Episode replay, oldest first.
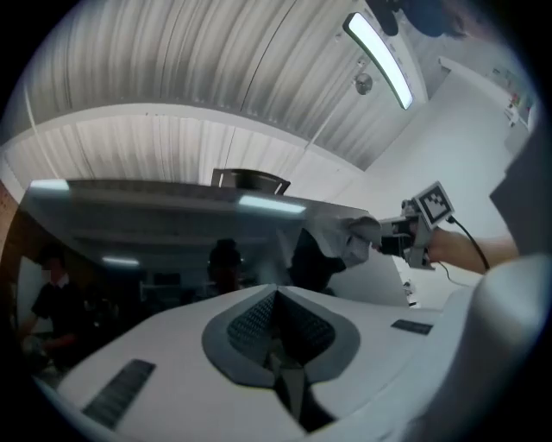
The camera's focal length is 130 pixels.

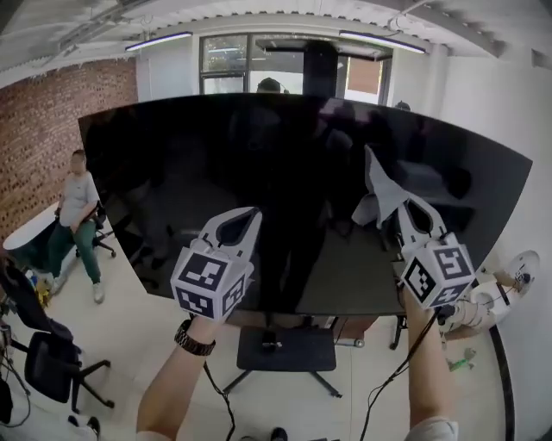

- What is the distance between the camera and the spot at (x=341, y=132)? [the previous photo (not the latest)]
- Estimated at 1.58 meters.
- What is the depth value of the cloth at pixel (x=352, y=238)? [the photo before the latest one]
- About 0.23 meters from the camera.
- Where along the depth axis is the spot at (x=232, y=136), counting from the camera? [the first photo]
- Roughly 1.26 meters.
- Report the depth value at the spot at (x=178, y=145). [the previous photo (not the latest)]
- It's roughly 1.10 meters from the lens.
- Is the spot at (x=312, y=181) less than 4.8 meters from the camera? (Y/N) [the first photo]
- Y
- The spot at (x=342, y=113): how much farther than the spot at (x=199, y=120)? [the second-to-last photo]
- 0.32 meters, approximately.
